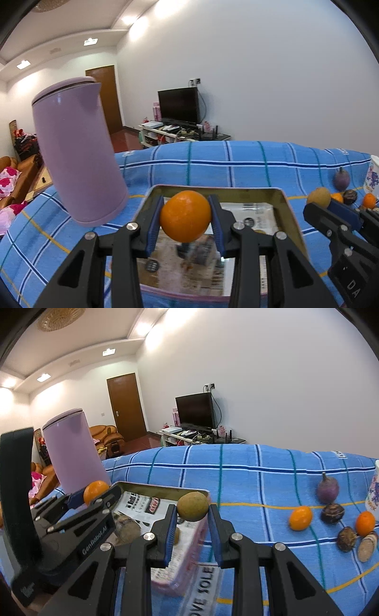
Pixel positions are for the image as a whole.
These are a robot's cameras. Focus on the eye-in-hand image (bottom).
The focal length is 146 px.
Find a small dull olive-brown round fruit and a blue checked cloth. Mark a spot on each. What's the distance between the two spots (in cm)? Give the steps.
Small dull olive-brown round fruit: at (193, 506), depth ~ 11.3 cm
Blue checked cloth: at (249, 483), depth ~ 26.2 cm
Gap in the image plane ~ 10.8 cm
Depth gap = 26.2 - 11.3 = 14.9 cm
Straight-line distance = sqrt(gap in the image plane**2 + depth gap**2) = sqrt(10.8**2 + 14.9**2) = 18.4 cm
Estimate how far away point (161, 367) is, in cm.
229.0
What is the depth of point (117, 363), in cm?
300.0
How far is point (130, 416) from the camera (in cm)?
384.9
